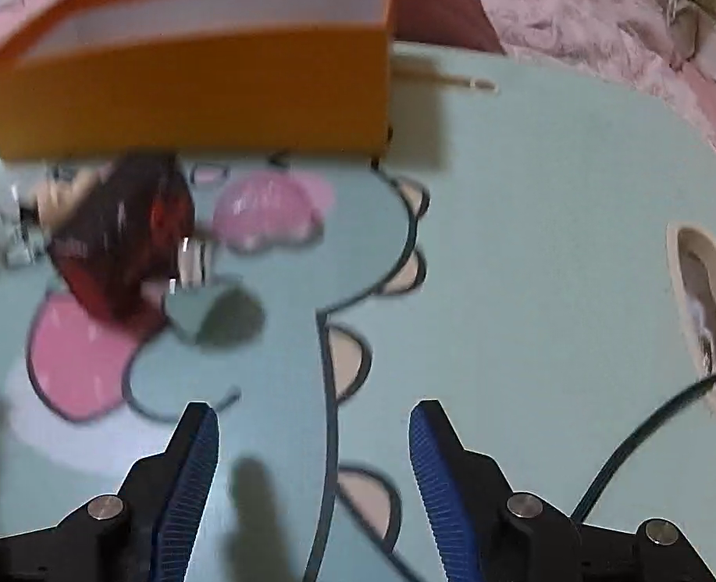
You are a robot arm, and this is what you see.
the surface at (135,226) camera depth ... 147 millimetres
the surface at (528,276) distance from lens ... 176 millimetres
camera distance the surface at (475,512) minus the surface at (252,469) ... -55 millimetres
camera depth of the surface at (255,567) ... 114 millimetres
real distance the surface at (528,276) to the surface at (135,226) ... 143 millimetres
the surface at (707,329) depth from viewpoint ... 166 millimetres
